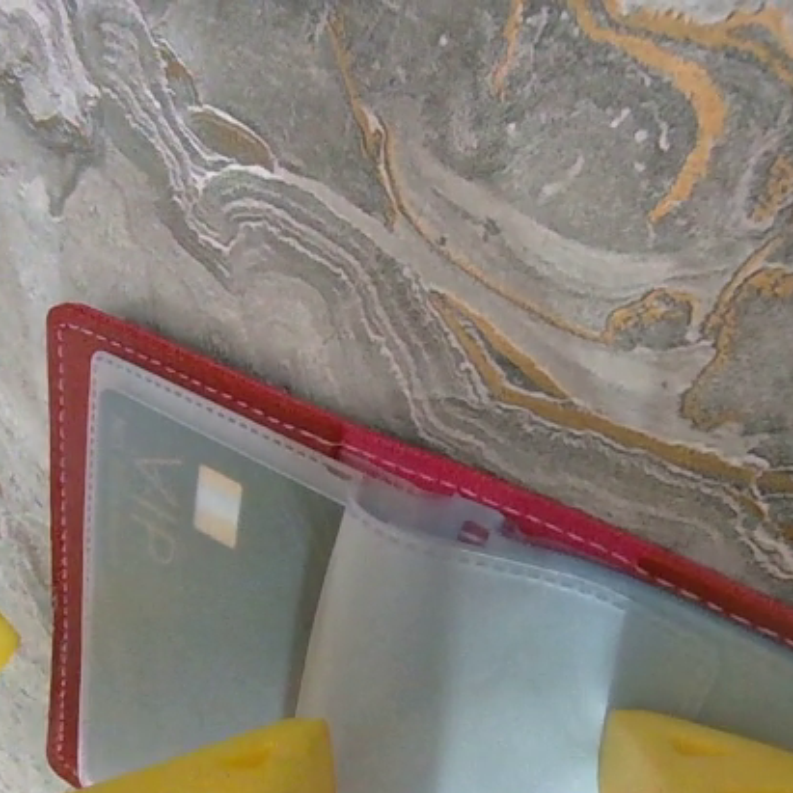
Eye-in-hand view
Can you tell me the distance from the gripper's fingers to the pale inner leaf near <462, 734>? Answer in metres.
0.005 m
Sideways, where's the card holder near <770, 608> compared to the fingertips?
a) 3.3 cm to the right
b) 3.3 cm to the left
a)
